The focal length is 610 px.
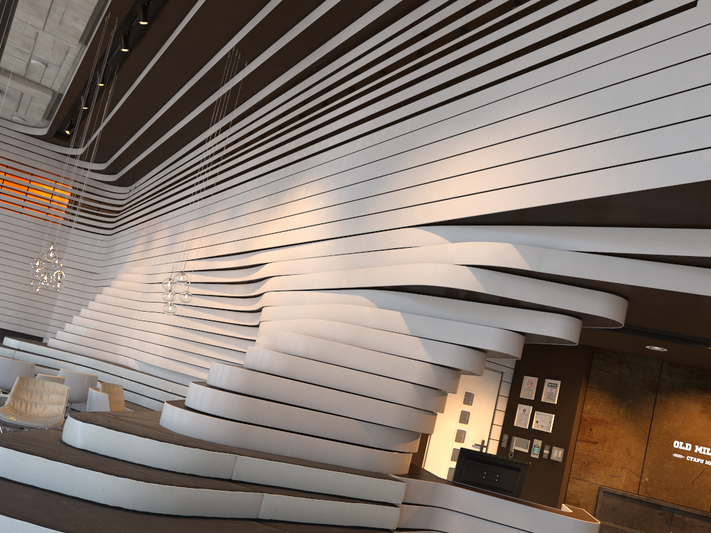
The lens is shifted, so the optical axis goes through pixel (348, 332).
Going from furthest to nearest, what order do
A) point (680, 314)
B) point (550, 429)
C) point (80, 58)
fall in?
point (80, 58) → point (550, 429) → point (680, 314)

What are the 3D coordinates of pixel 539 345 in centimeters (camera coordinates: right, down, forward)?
(229, 16, 731)

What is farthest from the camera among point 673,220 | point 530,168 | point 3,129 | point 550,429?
point 3,129

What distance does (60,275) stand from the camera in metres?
10.4

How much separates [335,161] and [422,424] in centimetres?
312

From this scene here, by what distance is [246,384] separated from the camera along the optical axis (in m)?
4.38

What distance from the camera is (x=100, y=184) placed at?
55.3 ft

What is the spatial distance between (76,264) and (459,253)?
14.5 metres

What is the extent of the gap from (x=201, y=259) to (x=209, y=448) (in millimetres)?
6125

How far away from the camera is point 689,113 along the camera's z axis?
10.5ft

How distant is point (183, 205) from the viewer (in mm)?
10960

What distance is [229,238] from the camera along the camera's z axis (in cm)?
855

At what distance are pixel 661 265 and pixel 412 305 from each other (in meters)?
1.82

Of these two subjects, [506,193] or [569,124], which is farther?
[506,193]

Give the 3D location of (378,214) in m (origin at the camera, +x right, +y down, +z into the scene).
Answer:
(0.27, -1.06, 5.49)

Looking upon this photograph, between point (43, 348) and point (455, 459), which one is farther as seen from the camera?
point (43, 348)

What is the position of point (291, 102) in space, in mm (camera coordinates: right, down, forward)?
(-741, -3027, 8042)

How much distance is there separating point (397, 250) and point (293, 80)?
410cm

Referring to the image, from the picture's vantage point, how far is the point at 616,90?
3632mm

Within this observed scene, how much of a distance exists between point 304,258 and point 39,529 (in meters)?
4.22

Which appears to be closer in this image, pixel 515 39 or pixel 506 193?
pixel 506 193

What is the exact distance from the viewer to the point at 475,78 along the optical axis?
4791 mm

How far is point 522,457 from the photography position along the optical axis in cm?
713
